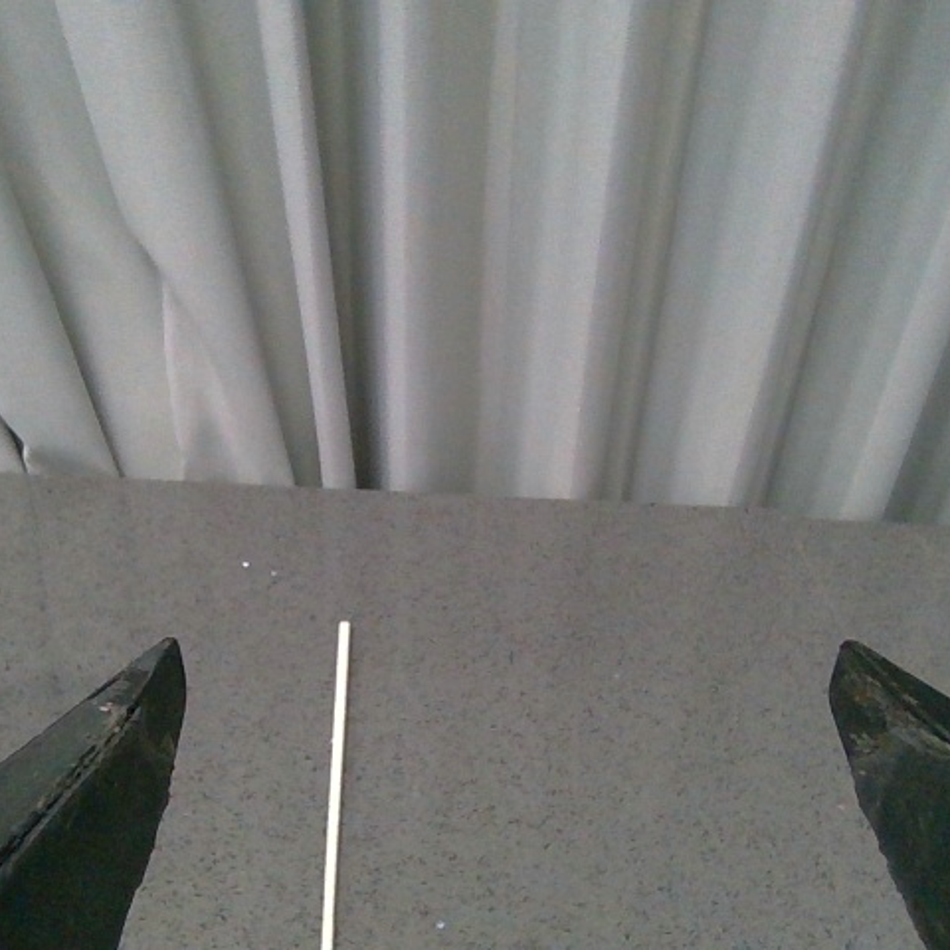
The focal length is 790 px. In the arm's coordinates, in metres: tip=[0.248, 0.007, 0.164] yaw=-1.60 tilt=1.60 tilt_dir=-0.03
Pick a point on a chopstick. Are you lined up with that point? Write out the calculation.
Chopstick: at (333, 786)
Where the gripper would land, going straight down: below the picture
Error right in the picture: about -0.064 m
Error up in the picture: about 0.214 m
Picture right, in the arm's axes = (cos(yaw), sin(yaw)) = (cos(-1.60), sin(-1.60)) = (-0.029, -1.000)
Picture up, in the arm's axes = (-sin(yaw), cos(yaw)) = (1.000, -0.029)
Move = error right * picture right + error up * picture up = -0.064 * (-0.029, -1.000) + 0.214 * (1.000, -0.029) = (0.216, 0.058) m
New position = tip + move = (0.248, 0.007) + (0.216, 0.058) = (0.464, 0.065) m
Length of the move = sqrt(0.216^2 + 0.058^2) = 0.224 m
Lined up (within 0.02 m)? 0.224 >= 0.02, so no
